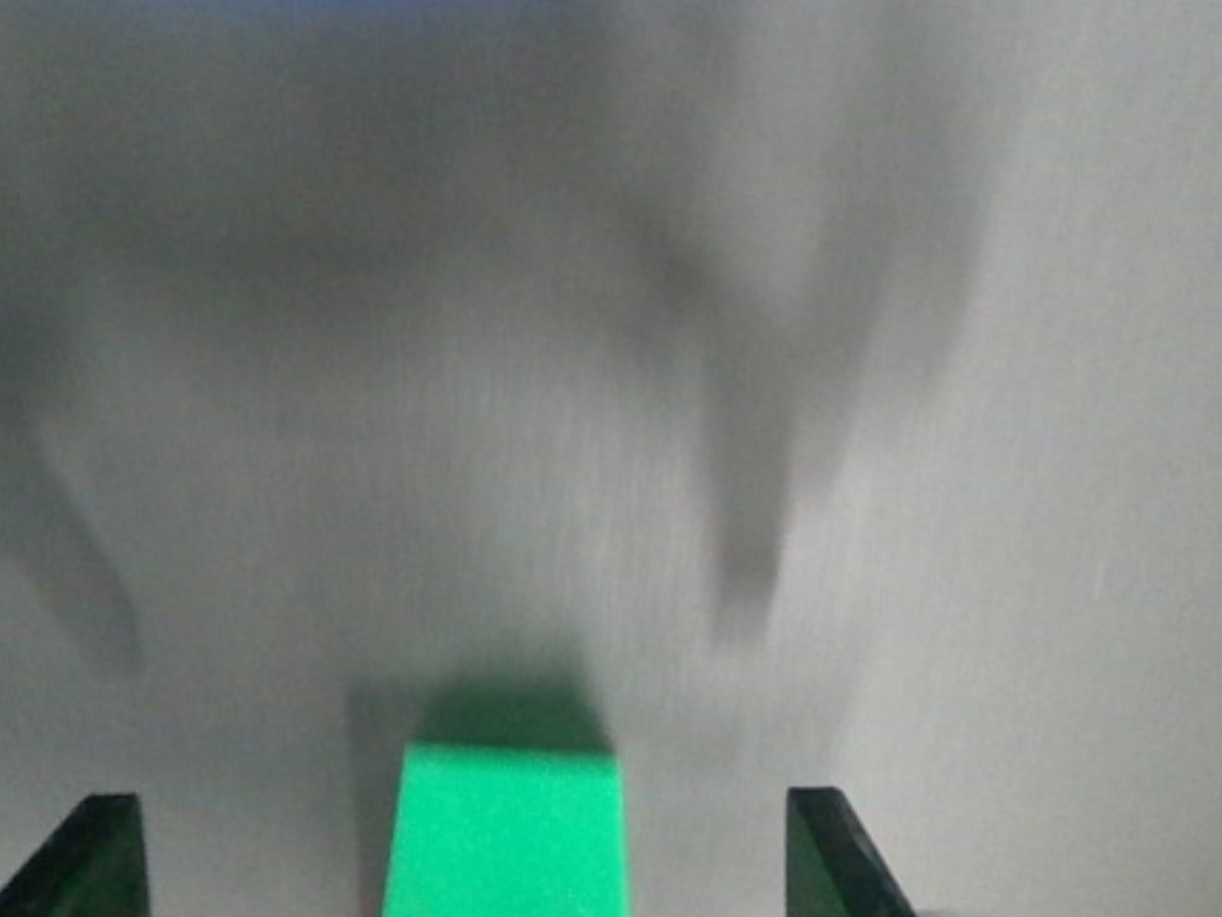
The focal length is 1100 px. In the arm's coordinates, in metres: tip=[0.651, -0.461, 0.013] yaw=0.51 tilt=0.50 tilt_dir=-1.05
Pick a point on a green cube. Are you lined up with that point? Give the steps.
Green cube: pixel (507, 912)
Spot straight below the gripper: (469, 862)
Error right in the image ≈ 0.005 m
Error up in the image ≈ 0.002 m
Image right, in the arm's axes = (cos(yaw), sin(yaw)) = (cos(0.51), sin(0.51)) = (0.873, 0.488)
Image up, in the arm's axes = (-sin(yaw), cos(yaw)) = (-0.488, 0.873)
Move = error right × image right + error up × image up = 0.005 × (0.873, 0.488) + 0.002 × (-0.488, 0.873) = (0.003, 0.004) m
New position = tip + move = (0.651, -0.461) + (0.003, 0.004) = (0.654, -0.457) m
Length of the move = √(0.003² + 0.004²) = 0.005 m
Lined up (within 0.02 m)? 0.005 < 0.02, so yes
